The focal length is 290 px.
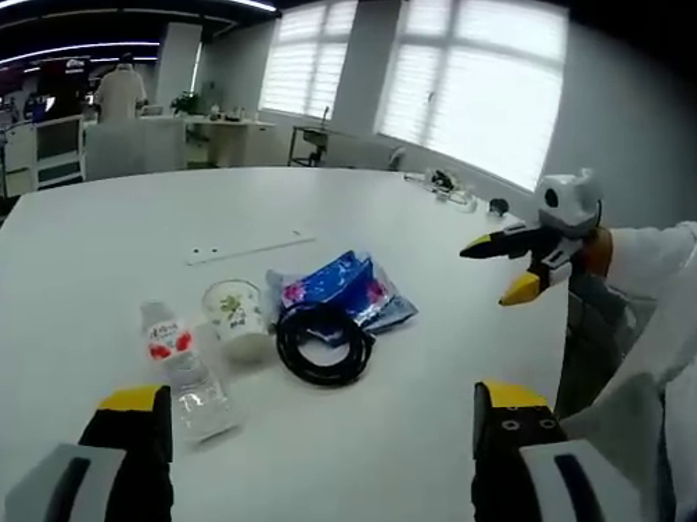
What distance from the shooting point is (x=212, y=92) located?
509.0cm

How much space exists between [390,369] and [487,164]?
7.872ft

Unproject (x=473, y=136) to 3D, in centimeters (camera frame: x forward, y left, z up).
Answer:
(224.3, -111.7, 108.4)

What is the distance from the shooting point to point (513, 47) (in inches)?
67.45

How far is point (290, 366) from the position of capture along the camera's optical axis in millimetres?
304

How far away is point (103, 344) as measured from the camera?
244mm

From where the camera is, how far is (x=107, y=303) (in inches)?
11.68

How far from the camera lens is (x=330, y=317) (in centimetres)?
37.3

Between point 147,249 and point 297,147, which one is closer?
point 147,249

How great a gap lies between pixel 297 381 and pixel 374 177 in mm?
1286

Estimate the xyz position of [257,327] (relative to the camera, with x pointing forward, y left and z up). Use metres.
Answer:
(0.291, 0.095, -0.070)

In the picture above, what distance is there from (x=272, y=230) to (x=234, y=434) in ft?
1.525

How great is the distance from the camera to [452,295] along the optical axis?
0.565 m

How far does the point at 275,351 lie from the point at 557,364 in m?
0.507

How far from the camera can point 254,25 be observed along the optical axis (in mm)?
3842

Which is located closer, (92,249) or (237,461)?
(237,461)
